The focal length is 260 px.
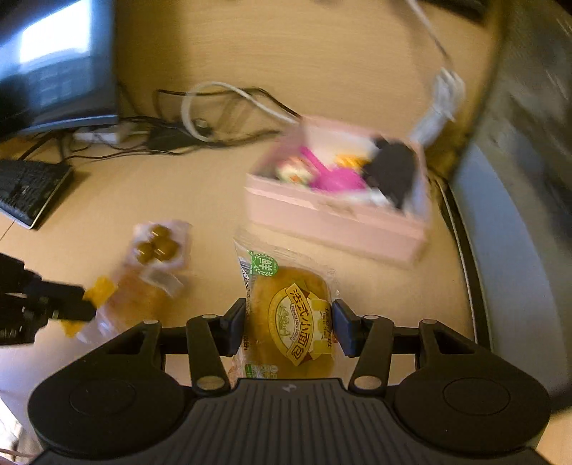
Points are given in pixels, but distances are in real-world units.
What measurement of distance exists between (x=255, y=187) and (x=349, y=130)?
0.656 feet

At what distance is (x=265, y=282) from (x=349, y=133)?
0.341 m

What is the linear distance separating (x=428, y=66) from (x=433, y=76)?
1.8 cm

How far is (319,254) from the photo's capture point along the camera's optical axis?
296 mm

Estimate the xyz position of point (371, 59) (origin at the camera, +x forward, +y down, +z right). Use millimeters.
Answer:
(324, -273, 124)

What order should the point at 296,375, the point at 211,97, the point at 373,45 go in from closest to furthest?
the point at 296,375 < the point at 373,45 < the point at 211,97

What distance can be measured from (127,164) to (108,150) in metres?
0.101

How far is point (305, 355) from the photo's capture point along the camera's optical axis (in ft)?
0.351

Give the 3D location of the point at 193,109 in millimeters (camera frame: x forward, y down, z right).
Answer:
(445, -249, -183)

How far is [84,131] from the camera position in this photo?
448mm

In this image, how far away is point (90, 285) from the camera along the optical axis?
0.243m

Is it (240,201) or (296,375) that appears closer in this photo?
(296,375)

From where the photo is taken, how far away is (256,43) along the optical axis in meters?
0.339

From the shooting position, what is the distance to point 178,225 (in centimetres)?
30.9

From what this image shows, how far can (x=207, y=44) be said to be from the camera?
0.348m

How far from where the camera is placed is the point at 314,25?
0.994ft

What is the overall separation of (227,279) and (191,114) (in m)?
0.361

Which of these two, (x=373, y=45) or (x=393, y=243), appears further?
(x=373, y=45)

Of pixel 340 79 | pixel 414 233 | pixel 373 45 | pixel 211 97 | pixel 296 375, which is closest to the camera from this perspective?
pixel 296 375

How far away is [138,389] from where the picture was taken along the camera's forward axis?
4.7 cm

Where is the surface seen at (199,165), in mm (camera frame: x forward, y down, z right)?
(396, -117, -142)

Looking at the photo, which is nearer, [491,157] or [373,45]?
[491,157]

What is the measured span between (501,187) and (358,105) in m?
0.260
